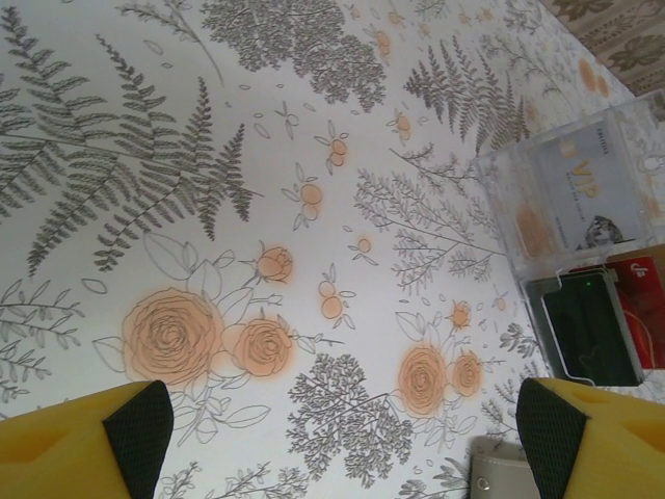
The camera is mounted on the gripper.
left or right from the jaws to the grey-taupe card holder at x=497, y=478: right
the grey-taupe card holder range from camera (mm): 244
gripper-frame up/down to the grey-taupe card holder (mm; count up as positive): -160
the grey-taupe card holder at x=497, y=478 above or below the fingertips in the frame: below
